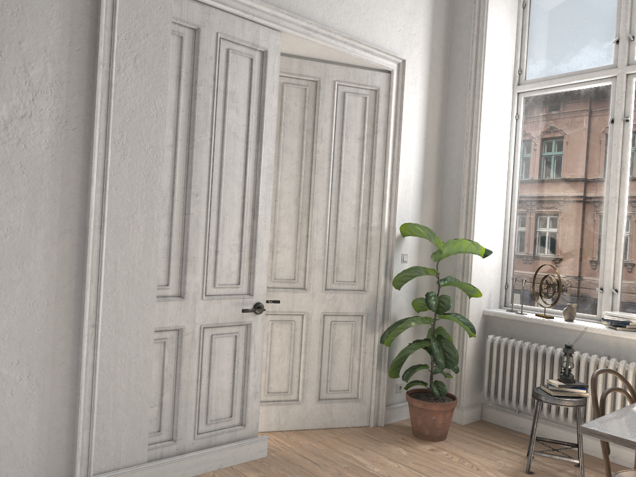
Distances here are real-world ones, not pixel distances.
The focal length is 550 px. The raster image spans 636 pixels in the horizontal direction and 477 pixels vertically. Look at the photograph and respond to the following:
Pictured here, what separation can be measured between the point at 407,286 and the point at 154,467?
2395 mm

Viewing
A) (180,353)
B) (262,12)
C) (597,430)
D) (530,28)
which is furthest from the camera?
(530,28)

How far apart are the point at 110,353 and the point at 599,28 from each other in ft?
14.0

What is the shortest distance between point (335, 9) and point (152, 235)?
2.09 meters

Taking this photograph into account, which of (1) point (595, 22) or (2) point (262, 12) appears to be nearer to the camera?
(2) point (262, 12)

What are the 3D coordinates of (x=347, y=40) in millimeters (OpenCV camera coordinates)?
(213, -1464, 3967)

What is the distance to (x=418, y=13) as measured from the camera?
14.8ft

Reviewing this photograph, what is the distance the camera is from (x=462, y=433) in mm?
4332

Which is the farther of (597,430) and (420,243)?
(420,243)

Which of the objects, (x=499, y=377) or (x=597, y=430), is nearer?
(x=597, y=430)

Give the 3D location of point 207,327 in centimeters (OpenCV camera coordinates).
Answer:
(-68, 52, 340)

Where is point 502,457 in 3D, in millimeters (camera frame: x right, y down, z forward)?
(1300, 1512, 3889)

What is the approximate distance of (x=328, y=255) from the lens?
167 inches

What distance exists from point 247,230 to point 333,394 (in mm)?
1571

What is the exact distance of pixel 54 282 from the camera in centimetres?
277

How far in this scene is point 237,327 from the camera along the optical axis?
3.55 metres

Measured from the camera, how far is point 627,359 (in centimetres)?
389

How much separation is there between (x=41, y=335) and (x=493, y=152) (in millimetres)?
3674

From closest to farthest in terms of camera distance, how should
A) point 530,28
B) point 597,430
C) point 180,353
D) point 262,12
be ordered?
point 597,430, point 180,353, point 262,12, point 530,28

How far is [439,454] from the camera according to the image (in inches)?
153

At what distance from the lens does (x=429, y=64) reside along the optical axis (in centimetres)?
464

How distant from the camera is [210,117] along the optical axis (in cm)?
332

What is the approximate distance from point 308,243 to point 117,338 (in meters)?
1.65
